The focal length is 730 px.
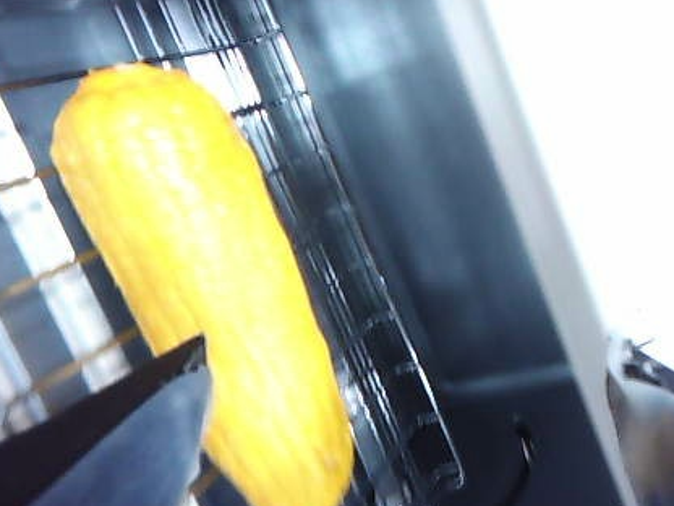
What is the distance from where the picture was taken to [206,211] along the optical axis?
0.628 ft

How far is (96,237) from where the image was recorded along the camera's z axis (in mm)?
206

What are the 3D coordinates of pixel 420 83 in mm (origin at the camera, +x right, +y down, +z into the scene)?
(41, -83, 353)

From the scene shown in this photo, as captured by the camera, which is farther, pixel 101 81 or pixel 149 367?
pixel 101 81

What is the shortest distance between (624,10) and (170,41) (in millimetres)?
215

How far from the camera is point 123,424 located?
3.23 inches

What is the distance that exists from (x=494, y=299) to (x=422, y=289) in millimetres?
40

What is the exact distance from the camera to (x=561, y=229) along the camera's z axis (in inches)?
6.21

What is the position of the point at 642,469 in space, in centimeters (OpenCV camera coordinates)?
(3.8, 2.7, 8.8)

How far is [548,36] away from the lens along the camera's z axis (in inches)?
6.11

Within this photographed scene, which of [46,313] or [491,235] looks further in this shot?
[491,235]

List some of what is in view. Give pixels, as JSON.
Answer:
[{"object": "rack", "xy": [355, 299]}]

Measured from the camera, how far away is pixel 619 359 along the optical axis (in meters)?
0.10

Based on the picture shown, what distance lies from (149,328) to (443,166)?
0.642 feet

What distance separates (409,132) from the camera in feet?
1.19

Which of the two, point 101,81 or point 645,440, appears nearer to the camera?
point 645,440

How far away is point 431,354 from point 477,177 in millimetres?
103

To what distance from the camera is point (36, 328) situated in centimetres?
24.8
